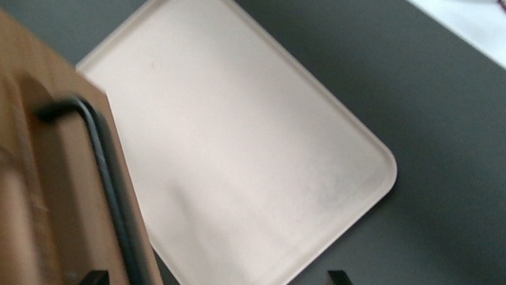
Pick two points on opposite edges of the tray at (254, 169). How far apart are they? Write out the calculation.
True span: about 39.3 cm
Edge pixels: (115, 31), (317, 256)
Span in the image = sqrt((317 - 115)^2 + (256 - 31)^2) = 302 px
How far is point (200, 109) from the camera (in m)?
0.46
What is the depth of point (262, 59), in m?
0.46
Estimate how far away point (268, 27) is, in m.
0.47
